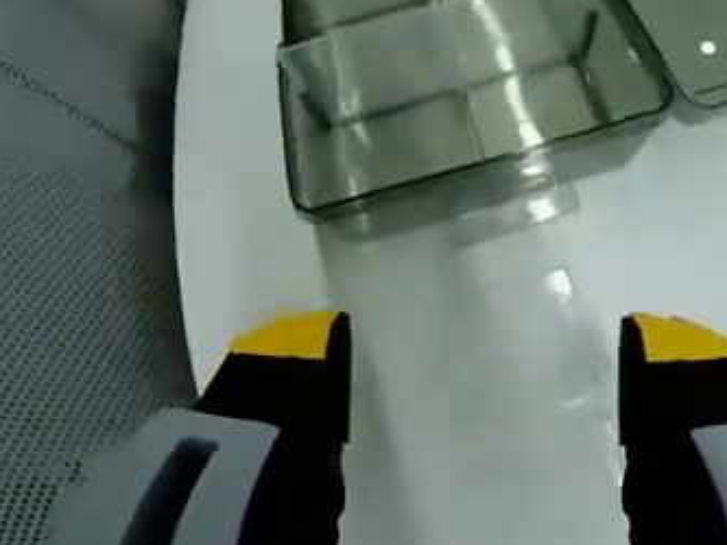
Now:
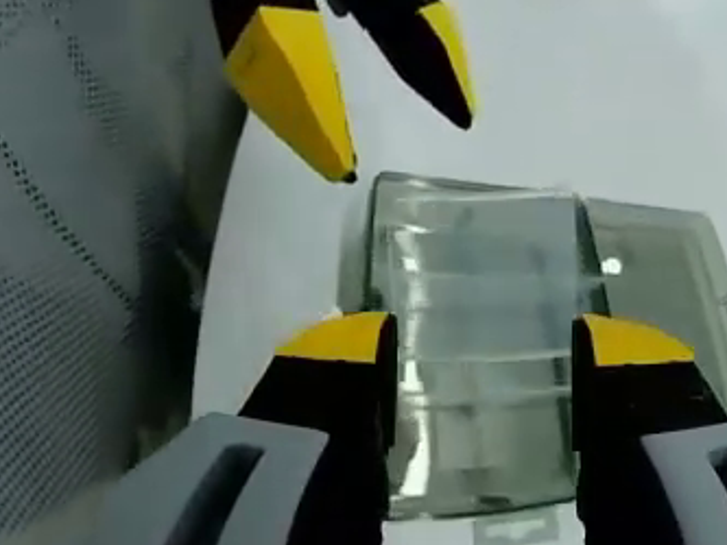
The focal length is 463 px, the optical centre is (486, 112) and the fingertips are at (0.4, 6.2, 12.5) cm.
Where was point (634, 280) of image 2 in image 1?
out of view
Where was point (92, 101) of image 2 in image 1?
out of view
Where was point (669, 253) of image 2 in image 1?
out of view
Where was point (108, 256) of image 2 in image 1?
[99, 108]
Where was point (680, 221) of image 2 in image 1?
out of view
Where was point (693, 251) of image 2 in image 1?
out of view
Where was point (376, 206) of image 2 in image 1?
out of view
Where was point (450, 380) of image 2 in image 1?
[423, 70]
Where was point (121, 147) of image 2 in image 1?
[97, 22]
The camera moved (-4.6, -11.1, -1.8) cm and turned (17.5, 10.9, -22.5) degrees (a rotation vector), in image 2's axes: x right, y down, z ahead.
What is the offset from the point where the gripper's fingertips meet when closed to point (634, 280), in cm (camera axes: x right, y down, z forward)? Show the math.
Same point in image 1: out of view, so can't triangulate
Depth by eye: about 25.0 cm
Right of the camera: about 8.7 cm
Down from the camera: about 9.9 cm
From the fingertips = (right, down, depth) - fingertips = (8.7, 9.9, 25.0) - (0.4, 6.2, 12.5) = (8.3, 3.7, 12.5) cm
Between the fingers? no
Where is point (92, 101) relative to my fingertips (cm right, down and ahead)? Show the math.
Same point in image 1: out of view, so can't triangulate
Depth by eye: about 16.8 cm
Right of the camera: about -19.6 cm
Down from the camera: about -0.6 cm
From the fingertips = (right, down, depth) - fingertips = (-19.6, -0.6, 16.8) - (0.4, 6.2, 12.5) = (-20.0, -6.8, 4.3) cm
Between the fingers? no
